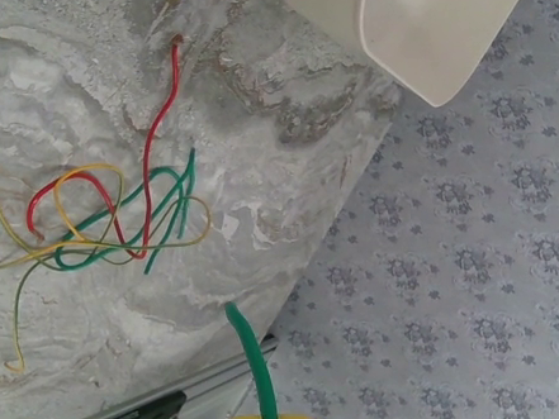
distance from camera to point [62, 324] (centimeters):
32.6
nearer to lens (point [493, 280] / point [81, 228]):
point [81, 228]
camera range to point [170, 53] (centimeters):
27.4
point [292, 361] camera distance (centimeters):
73.9
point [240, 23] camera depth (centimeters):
30.5
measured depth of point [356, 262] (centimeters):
69.2
